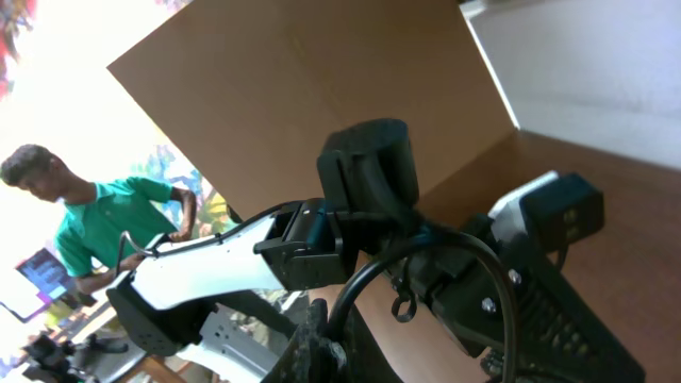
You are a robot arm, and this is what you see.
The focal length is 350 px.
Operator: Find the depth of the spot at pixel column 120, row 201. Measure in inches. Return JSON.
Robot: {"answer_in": 60.8}
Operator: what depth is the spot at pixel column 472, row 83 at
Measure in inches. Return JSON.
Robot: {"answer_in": 38.0}
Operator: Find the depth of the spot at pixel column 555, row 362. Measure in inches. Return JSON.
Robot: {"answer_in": 6.3}
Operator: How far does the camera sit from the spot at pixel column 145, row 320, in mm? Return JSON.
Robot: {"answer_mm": 385}
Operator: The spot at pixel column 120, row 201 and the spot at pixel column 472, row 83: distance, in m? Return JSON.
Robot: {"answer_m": 1.514}
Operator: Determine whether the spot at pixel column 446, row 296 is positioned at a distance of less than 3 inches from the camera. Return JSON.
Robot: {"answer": false}
